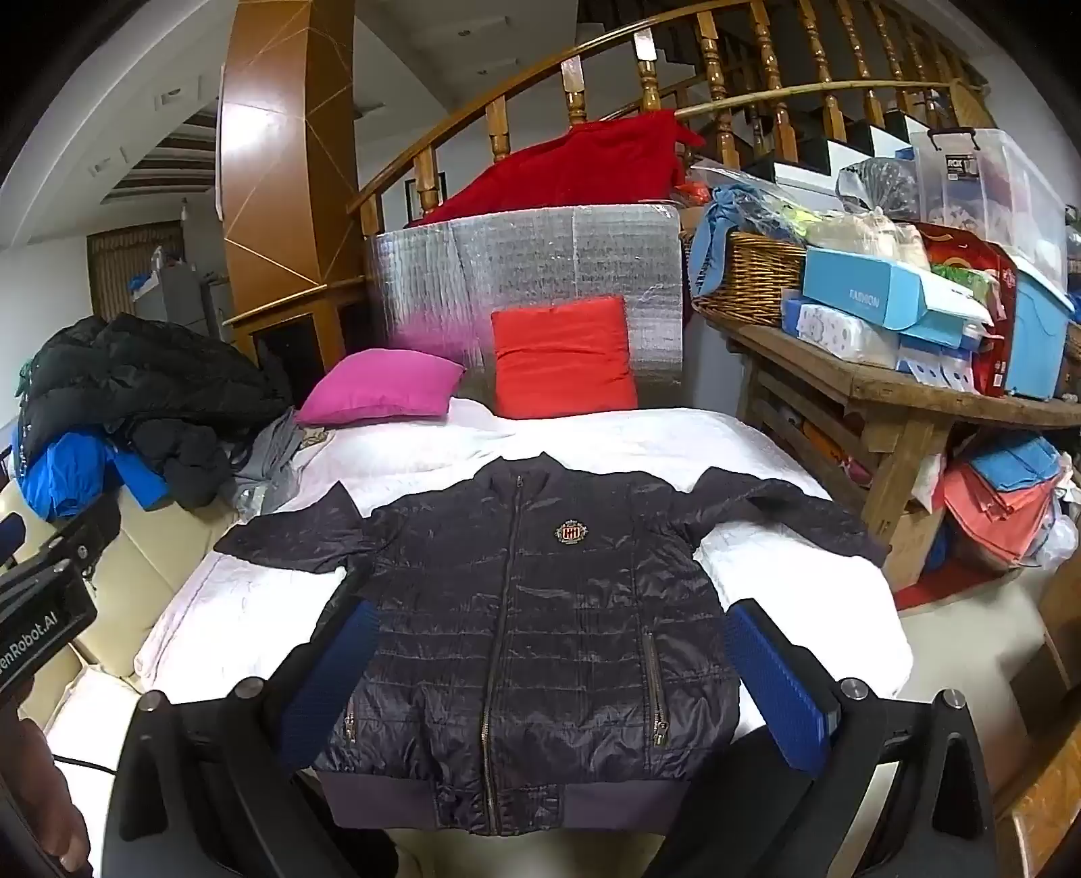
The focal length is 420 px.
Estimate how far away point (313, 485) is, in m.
0.913
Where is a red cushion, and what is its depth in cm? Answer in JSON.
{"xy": [561, 358], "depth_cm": 116.4}
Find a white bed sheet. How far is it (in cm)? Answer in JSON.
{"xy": [238, 617], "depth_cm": 51.8}
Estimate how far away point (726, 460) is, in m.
0.809
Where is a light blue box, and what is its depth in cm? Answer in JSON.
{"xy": [865, 294], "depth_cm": 49.4}
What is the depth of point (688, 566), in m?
0.516
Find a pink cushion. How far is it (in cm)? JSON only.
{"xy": [377, 382], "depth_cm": 92.7}
